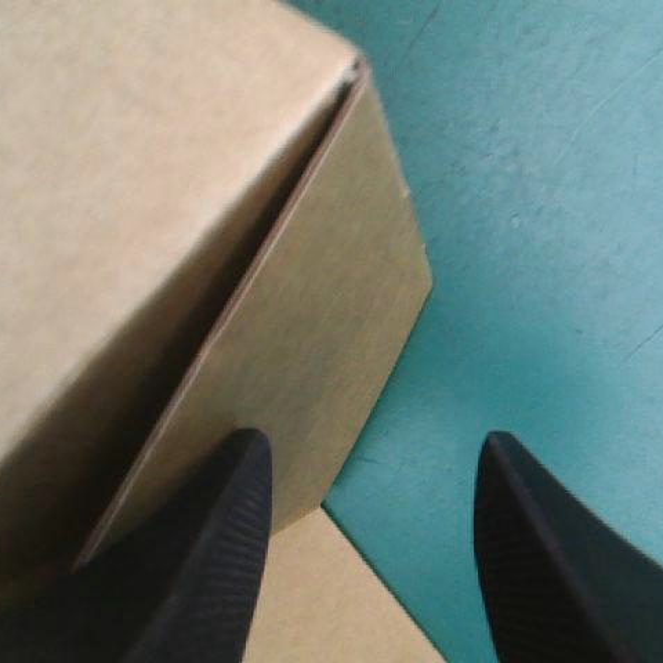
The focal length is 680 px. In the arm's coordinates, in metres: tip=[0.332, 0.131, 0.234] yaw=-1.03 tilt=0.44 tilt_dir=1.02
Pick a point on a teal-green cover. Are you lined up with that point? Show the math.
Teal-green cover: pixel (587, 207)
Where the gripper would land: (448, 392)
Offset right in the picture ≈ 0.052 m
Offset up in the picture ≈ 0.073 m
Picture right, in the arm's axes = (cos(yaw), sin(yaw)) = (cos(-1.03), sin(-1.03)) = (0.515, -0.857)
Picture up, in the arm's axes = (-sin(yaw), cos(yaw)) = (0.857, 0.515)
Move = offset right * picture right + offset up * picture up = 0.052 * (0.515, -0.857) + 0.073 * (0.857, 0.515) = (0.089, -0.007) m
Target = tip + move = (0.332, 0.131) + (0.089, -0.007) = (0.421, 0.124) m
Length of the move = sqrt(0.089^2 + (-0.007)^2) = 0.089 m
Lined up (within 0.02 m)? 0.089 >= 0.02, so no
